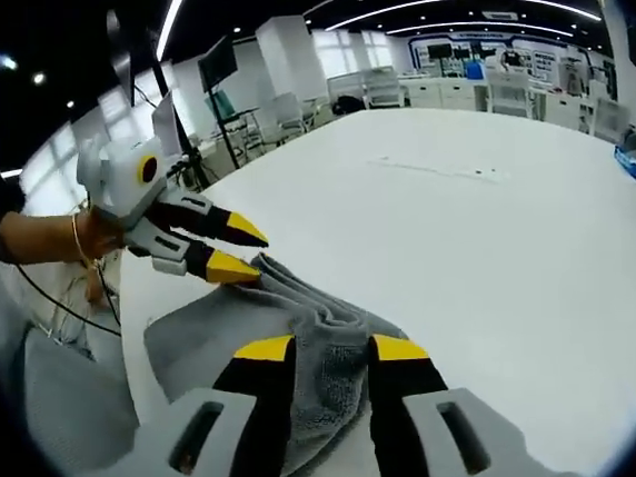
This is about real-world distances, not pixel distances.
Work out how far pixel column 180, row 71 is from pixel column 391, row 61. 5.53 meters.
Can you measure pixel column 221, row 60 to pixel column 236, row 198? 1.64 meters.
Pixel column 391, row 61 is how far from the camera? 5.14 meters.
Estimate how far from the lens pixel column 292, row 162 is. 0.62 meters.
